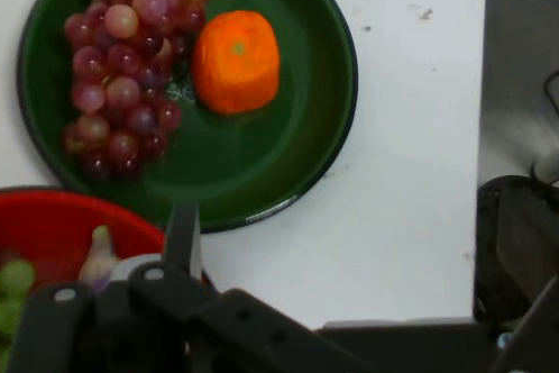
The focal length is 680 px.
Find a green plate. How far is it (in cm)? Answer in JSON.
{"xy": [313, 147], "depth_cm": 44.7}
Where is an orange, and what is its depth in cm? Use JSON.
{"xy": [237, 61], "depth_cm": 42.8}
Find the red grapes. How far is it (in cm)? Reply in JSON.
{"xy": [125, 52], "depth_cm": 40.6}
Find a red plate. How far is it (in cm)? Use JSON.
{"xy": [45, 219], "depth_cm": 40.8}
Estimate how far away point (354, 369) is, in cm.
9.6
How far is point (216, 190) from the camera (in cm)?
44.5
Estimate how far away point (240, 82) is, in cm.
42.8
